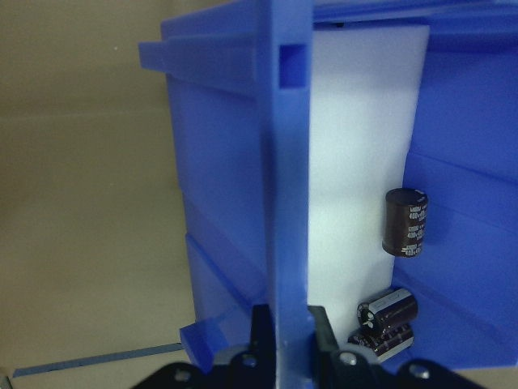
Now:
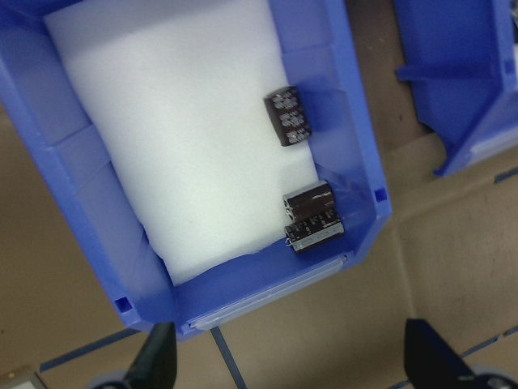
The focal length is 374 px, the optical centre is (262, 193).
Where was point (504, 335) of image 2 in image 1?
out of view
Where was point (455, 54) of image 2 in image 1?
out of view
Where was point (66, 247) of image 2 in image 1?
[88, 261]
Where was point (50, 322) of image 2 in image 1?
[42, 331]
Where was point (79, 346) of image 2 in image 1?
[66, 360]
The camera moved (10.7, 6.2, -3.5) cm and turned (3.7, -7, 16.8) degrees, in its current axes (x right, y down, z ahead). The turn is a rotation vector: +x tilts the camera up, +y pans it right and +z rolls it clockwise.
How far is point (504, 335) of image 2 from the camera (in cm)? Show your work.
Match in image 1: out of view, so can't triangulate
Estimated depth ≈ 52.3 cm
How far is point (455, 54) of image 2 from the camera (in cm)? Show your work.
Match in image 1: out of view, so can't triangulate
Estimated depth ≈ 30.6 cm
